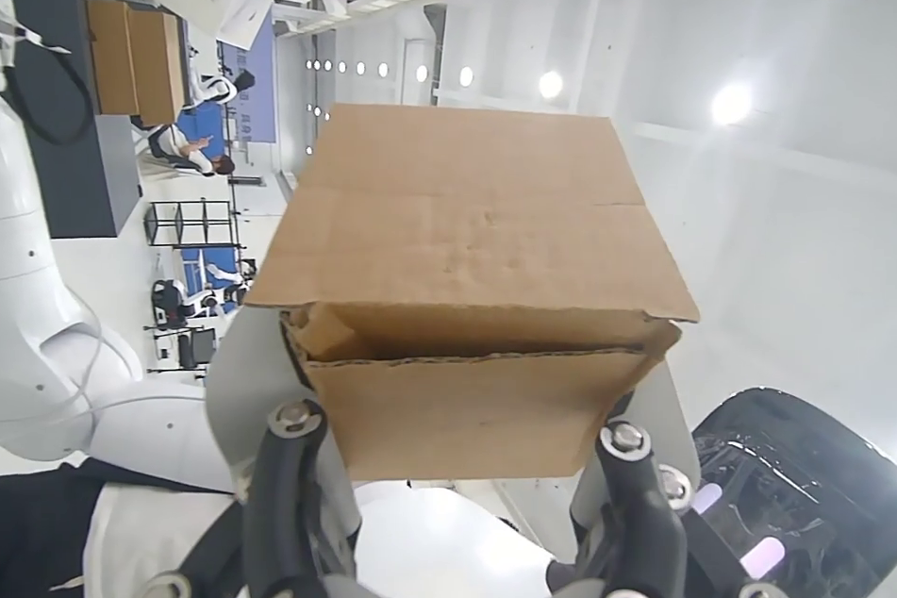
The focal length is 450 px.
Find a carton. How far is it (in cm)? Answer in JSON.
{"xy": [470, 228], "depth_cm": 9.2}
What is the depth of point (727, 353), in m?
4.625
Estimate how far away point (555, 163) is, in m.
0.108
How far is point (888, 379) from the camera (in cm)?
345.1
